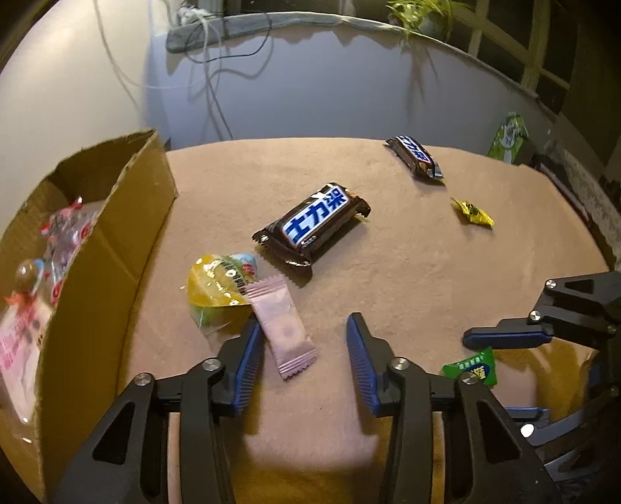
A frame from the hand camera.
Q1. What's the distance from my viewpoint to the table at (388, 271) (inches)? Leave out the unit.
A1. 5.7

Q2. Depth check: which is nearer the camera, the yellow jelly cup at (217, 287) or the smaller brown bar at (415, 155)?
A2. yellow jelly cup

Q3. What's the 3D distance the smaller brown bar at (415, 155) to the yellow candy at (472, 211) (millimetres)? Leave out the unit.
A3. 81

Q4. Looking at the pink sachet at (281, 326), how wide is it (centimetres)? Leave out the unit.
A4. 1.9

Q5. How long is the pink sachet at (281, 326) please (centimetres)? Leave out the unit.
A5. 4.9

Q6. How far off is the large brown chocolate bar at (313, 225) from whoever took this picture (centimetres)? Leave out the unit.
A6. 14.2

